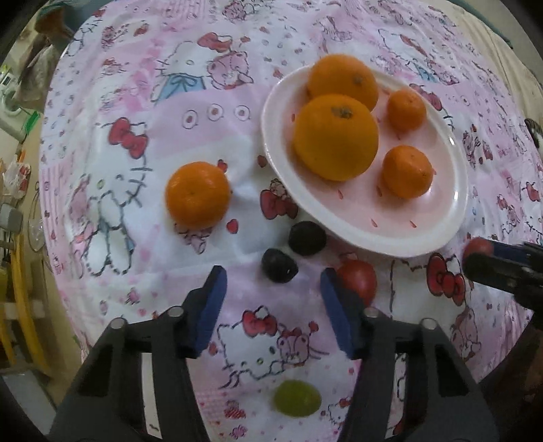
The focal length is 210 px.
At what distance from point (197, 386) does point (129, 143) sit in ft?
0.637

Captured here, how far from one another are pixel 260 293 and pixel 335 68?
17.9cm

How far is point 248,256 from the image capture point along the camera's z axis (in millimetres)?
138

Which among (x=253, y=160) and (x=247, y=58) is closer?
(x=253, y=160)

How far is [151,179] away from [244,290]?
0.355 ft

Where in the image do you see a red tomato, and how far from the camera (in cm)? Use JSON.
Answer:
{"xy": [357, 280], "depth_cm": 12.0}

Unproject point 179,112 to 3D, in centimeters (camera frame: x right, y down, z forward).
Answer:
(-8.0, -9.1, 15.1)

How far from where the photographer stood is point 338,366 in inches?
4.70

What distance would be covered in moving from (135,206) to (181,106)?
0.310ft

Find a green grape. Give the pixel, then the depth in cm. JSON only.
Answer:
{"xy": [298, 398], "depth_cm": 9.6}

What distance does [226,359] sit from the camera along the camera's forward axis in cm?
11.5

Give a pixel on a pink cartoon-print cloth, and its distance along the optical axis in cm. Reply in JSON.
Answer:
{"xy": [135, 101], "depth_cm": 14.8}

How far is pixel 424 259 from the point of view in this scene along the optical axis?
13.9 cm

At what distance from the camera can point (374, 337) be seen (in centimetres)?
6.0

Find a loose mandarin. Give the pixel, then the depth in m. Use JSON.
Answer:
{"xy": [197, 193], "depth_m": 0.117}

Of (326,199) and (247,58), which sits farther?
(247,58)

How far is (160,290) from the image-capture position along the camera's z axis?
0.122 metres

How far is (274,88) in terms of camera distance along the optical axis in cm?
15.3

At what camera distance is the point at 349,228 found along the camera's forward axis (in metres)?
0.123

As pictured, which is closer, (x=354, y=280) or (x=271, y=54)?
(x=354, y=280)

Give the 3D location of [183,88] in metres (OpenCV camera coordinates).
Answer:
(-0.085, -0.122, 0.157)
